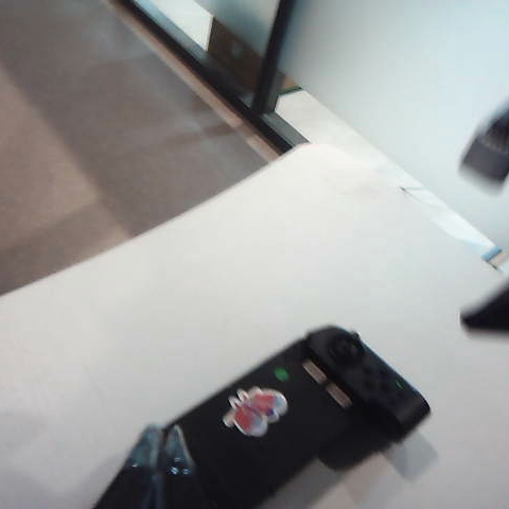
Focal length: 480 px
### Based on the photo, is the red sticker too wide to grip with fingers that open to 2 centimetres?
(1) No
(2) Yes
(2) Yes

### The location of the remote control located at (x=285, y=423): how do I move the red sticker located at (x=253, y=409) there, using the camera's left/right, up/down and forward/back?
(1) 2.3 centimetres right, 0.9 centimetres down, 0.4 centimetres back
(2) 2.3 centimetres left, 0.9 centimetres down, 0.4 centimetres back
(1) 2.3 centimetres right, 0.9 centimetres down, 0.4 centimetres back

